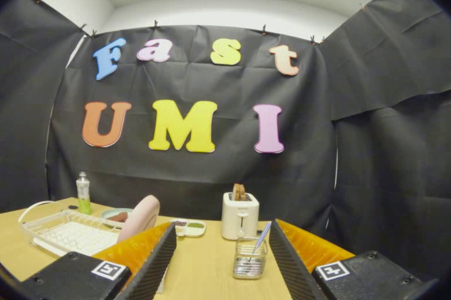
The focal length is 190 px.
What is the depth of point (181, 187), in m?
0.926
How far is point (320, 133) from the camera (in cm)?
100.8
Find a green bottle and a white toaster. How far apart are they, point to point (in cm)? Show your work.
Green bottle: pixel (83, 184), depth ~ 60.7 cm
White toaster: pixel (240, 216), depth ~ 59.2 cm
Offset across the image ~ 64.6 cm
Depth offset = 60.7 - 59.2 = 1.5 cm
Straight-line distance = sqrt(offset across the image**2 + depth offset**2) = sqrt(64.6**2 + 1.5**2) = 64.6 cm
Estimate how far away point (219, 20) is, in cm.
107.4
